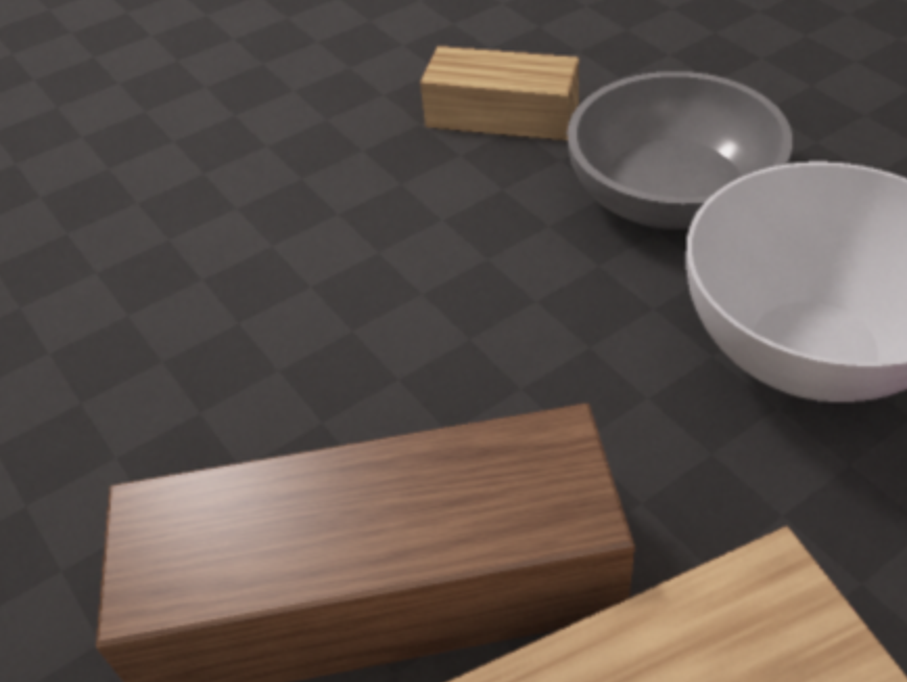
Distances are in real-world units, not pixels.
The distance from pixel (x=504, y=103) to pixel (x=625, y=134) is 6.0 centimeters.
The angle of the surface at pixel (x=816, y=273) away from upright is 47°.
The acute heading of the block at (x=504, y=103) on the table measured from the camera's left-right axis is 14°.
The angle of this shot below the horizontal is 46°.
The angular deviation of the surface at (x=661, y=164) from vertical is 90°.
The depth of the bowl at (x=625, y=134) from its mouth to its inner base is 2.5 centimeters.
